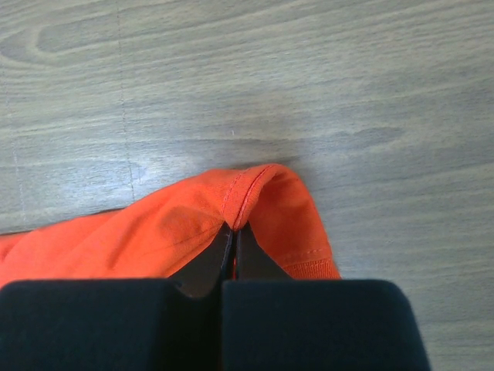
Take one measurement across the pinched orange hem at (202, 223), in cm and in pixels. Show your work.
Physical span ≈ 16.0 cm
Opposite edges: (38, 229), (320, 220)
Apparent span = √((320 - 38)² + (229 - 220)²) = 282 px
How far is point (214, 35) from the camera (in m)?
0.155
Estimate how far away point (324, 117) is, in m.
0.154
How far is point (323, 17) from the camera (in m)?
0.148
